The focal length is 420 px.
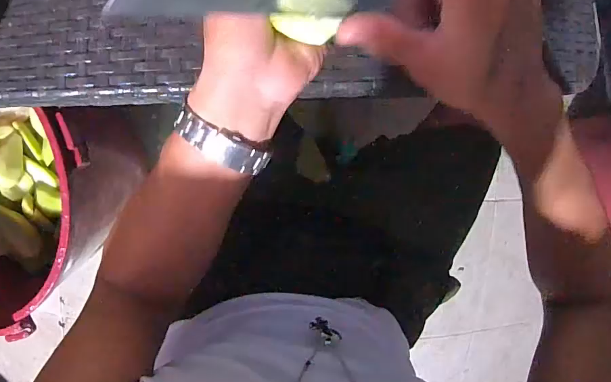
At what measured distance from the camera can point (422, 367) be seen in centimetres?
117.9

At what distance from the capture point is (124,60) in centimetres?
29.6

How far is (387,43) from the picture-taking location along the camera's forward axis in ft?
0.674

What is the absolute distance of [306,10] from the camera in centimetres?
18.4

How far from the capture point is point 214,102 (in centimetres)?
24.8

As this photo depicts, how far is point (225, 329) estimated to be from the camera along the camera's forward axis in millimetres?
382

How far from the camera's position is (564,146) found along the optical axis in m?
0.256
